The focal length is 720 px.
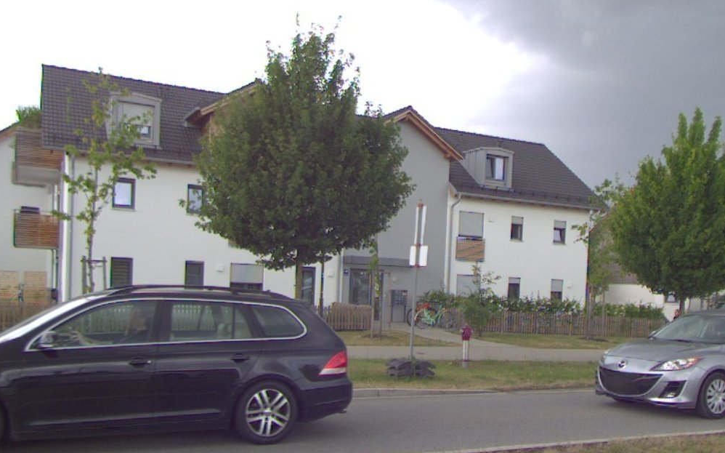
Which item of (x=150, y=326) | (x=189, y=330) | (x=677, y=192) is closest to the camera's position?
(x=150, y=326)

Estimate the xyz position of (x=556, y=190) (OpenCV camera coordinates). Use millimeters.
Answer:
(9922, -1762, 36463)

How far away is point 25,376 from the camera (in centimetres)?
597

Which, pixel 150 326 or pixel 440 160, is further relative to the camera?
pixel 440 160

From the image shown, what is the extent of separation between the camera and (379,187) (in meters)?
15.9

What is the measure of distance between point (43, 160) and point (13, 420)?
80.6 feet

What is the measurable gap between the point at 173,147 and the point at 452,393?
67.4ft

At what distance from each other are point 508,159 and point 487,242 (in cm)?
406

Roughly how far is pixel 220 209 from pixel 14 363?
29.8ft

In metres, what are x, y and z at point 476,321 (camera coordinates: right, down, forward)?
(4.77, 3.79, 29.50)

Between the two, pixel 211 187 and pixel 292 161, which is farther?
pixel 211 187

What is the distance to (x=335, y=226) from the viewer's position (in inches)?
568

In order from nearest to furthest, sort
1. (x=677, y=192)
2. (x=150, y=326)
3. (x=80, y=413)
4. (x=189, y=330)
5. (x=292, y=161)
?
(x=80, y=413), (x=150, y=326), (x=189, y=330), (x=292, y=161), (x=677, y=192)

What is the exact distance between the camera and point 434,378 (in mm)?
11341

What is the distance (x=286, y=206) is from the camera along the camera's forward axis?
1382 cm

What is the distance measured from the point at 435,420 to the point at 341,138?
7138 millimetres

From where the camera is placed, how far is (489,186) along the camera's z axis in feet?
113

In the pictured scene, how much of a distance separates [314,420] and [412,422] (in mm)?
1136

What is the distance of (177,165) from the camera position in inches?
1120

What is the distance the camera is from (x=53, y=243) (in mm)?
32778

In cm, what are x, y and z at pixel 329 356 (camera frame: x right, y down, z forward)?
(-33, 127, 719)

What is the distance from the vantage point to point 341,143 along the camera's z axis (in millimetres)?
14045

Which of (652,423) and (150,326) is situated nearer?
(150,326)
